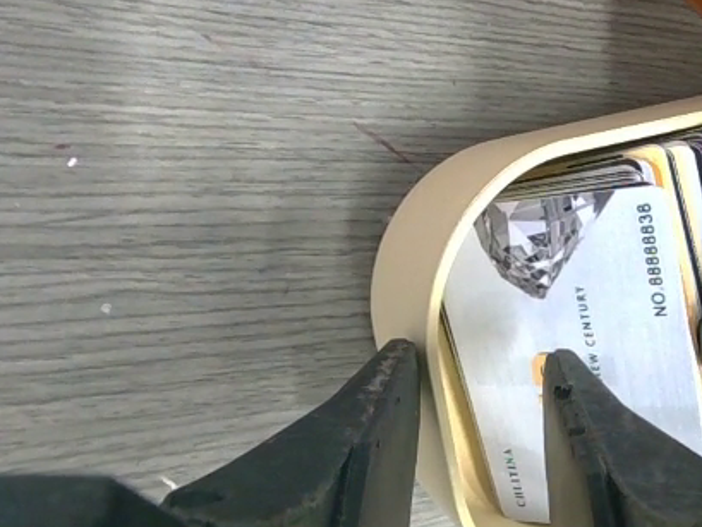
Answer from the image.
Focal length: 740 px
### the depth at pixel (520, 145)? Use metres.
0.156 metres

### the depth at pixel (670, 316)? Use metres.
0.151 metres

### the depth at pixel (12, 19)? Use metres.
0.152 metres

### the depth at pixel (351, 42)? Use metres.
0.171 metres

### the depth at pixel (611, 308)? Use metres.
0.154 metres

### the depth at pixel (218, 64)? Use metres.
0.164 metres

